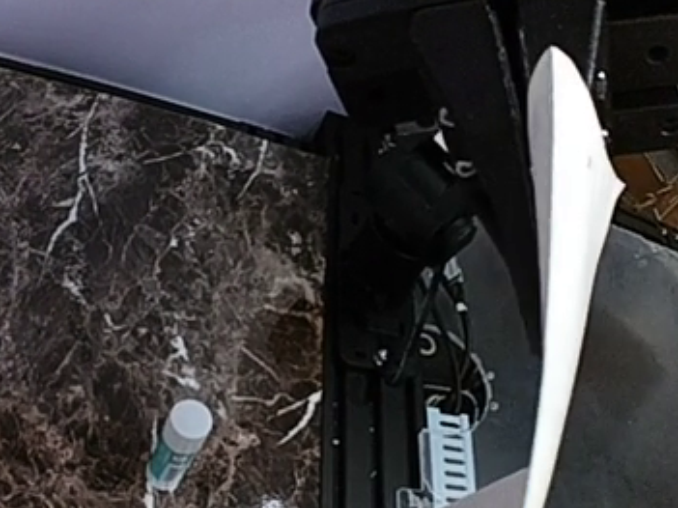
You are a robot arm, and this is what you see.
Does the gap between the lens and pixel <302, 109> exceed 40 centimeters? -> yes
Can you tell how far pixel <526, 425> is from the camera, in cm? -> about 54.2 centimeters
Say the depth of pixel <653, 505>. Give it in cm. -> about 54.1 centimeters
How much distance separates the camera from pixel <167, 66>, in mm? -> about 653 millimeters
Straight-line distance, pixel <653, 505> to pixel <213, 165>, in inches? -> about 20.4 inches
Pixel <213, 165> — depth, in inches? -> about 23.4 inches
